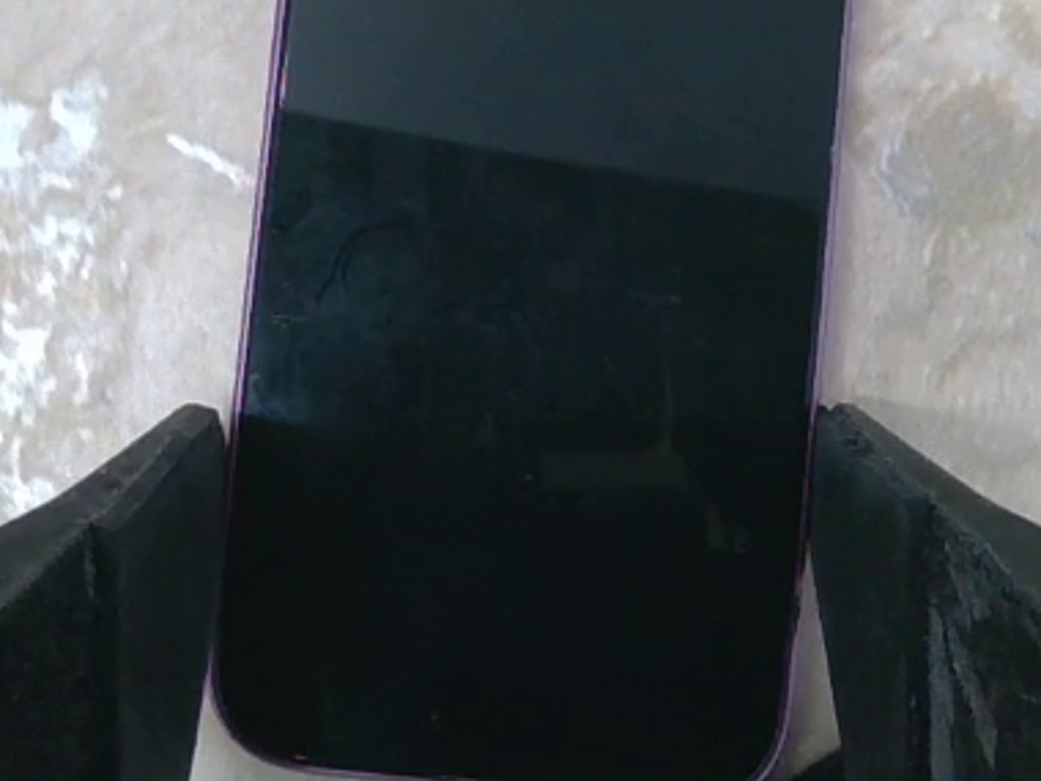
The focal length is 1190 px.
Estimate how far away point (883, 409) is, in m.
0.153
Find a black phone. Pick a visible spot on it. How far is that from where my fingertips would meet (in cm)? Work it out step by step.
Where the fingertips would meet: pixel (521, 432), depth ≈ 15.0 cm
Black phone: pixel (532, 360), depth ≈ 14.9 cm
Forward = object depth - fingertip depth = 14.9 - 15.0 = -0.1 cm
Right of the fingertips ≈ 0.1 cm
Down from the fingertips ≈ -0.9 cm
Total distance = √(forward² + right² + down²) = √((-0.1)² + 0.1² + (-0.9)²) = 0.9 cm
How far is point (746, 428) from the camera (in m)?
0.149
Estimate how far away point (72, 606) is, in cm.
9.4
